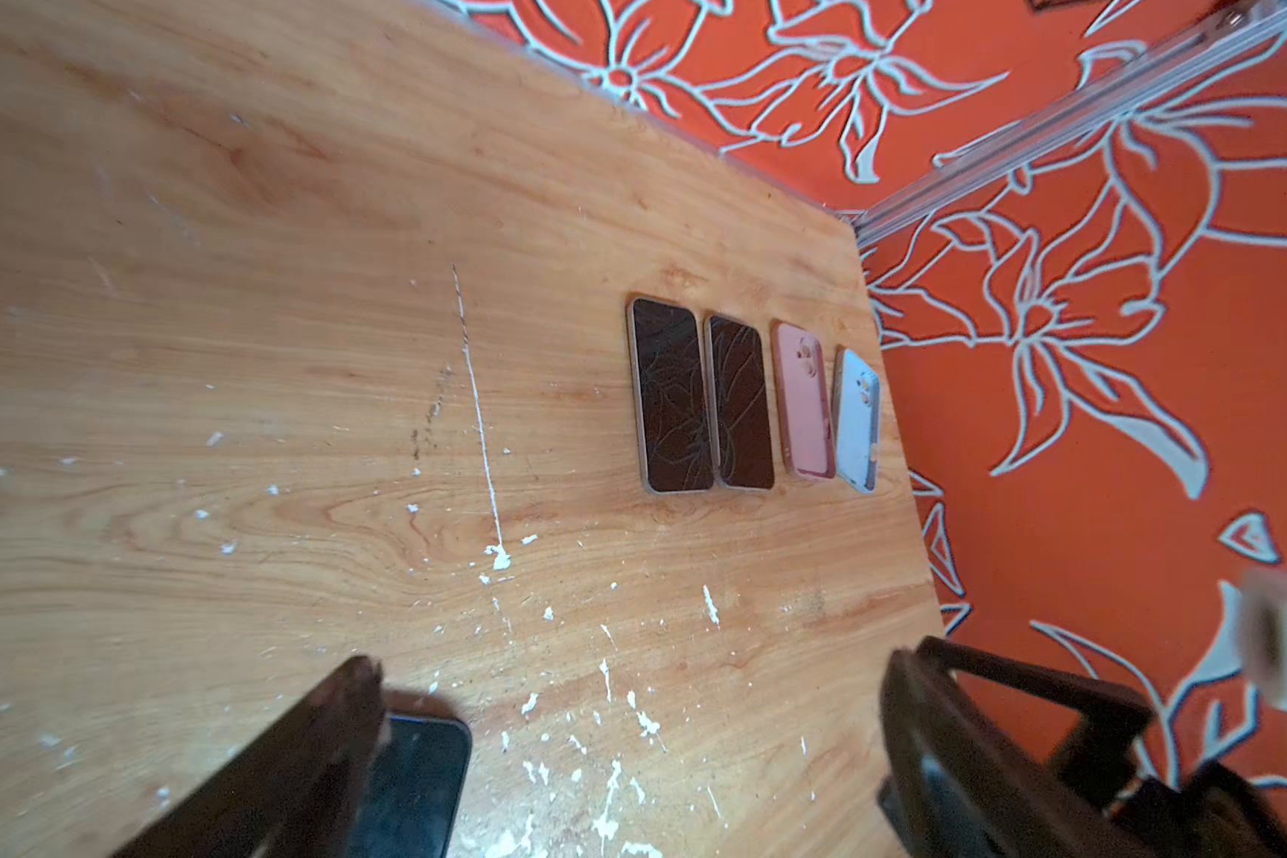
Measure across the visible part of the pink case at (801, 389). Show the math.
True span ~ 15.2 cm
Opposite edges: (796, 326), (810, 478)
Span in pixels = sqrt((810 - 796)**2 + (478 - 326)**2) = 153 px
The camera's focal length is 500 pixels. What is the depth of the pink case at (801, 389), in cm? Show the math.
Distance = focal length * true span / span in pixels = 500 * 15.2 / 153 = 49.7 cm
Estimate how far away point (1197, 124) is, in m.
0.505
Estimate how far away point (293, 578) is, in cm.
23.5
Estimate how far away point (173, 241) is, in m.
0.238
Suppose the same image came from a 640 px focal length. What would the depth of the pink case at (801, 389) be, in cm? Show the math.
Distance = focal length * true span / span in pixels = 640 * 15.2 / 153 = 63.6 cm
